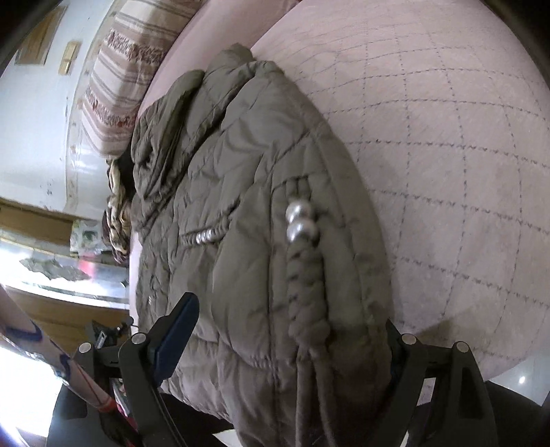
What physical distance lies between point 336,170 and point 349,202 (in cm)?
1.7

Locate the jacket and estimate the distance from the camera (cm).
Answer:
[248, 206], 14.1 cm

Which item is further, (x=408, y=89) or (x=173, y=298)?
(x=173, y=298)

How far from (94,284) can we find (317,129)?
1492 millimetres

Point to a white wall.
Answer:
(34,138)

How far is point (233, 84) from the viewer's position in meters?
0.23

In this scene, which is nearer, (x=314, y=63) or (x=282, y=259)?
(x=282, y=259)

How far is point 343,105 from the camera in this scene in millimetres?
148

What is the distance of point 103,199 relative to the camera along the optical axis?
1093 millimetres

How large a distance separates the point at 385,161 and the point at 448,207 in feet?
0.17

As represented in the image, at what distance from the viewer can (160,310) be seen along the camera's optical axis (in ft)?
0.83

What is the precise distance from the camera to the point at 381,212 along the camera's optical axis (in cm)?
11.4

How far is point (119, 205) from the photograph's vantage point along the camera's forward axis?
84.2 centimetres

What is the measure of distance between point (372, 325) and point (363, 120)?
0.455 ft

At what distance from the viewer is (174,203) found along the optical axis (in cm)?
31.2

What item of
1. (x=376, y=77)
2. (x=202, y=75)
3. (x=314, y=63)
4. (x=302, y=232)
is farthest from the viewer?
(x=202, y=75)

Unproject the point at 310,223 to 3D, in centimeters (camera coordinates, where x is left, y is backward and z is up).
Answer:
(-1.7, -9.4, 0.6)

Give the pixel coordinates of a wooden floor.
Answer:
[69, 316]

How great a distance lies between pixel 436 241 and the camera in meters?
0.09

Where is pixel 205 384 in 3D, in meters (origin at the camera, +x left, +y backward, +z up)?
(0.055, -0.138, -0.124)
